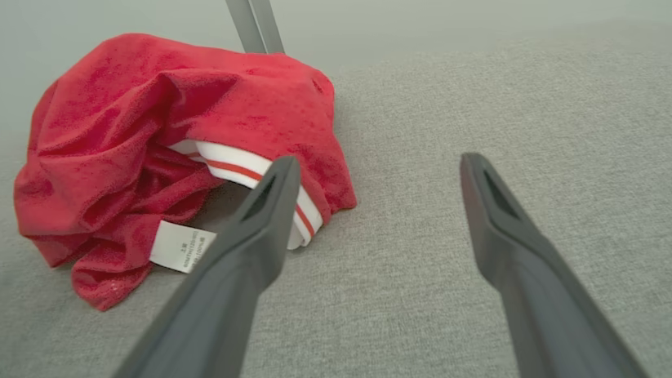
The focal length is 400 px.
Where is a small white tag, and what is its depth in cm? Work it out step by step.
Pixel: (181, 243)
Edge pixels: (175, 270), (188, 227)
Size in the image = √((188 − 175)² + (270 − 227)²) = 45 px
Physical size ≈ 2.6 cm
Distance = focal length × physical size / size in the image = 400 × 2.6 / 45 = 23.1 cm
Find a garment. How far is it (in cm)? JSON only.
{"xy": [171, 117], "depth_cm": 21.9}
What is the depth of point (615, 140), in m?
0.27
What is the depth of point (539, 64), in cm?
37.6
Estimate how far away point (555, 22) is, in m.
0.75
